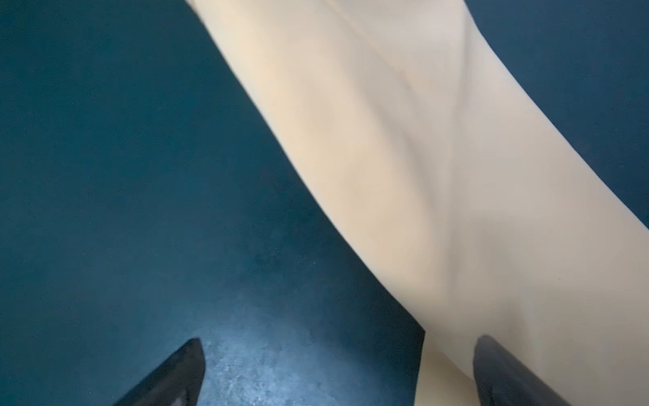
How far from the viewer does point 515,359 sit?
2.85 inches

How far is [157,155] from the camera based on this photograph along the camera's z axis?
263 millimetres

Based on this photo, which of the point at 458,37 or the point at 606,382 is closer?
the point at 606,382

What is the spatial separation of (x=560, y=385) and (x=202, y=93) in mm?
356

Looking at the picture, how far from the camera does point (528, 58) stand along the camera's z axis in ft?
0.752

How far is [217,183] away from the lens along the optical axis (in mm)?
243

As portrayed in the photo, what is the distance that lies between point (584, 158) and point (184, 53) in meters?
0.382

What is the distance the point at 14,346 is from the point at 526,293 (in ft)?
1.273

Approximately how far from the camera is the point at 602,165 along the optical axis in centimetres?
19.4

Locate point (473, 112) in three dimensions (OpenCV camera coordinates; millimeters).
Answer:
(124, -71, 221)

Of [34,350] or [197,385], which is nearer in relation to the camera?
[197,385]

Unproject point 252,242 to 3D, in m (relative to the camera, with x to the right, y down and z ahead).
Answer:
(-0.057, 0.029, 0.222)

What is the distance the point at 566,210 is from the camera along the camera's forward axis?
18.8 centimetres

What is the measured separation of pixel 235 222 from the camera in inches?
9.02

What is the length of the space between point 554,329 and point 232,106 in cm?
30.2

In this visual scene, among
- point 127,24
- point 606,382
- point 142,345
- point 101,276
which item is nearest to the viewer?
point 606,382

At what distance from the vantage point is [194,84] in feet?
0.927

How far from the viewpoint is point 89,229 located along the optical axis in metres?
0.251

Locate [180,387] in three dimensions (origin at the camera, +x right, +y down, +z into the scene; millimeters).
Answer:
(-45, 54, 88)

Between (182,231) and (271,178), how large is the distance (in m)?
0.086

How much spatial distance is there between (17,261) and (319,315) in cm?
27.4

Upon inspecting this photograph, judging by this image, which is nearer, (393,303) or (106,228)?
(393,303)

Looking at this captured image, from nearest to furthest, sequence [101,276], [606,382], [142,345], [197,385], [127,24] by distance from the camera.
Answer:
[197,385], [606,382], [142,345], [101,276], [127,24]
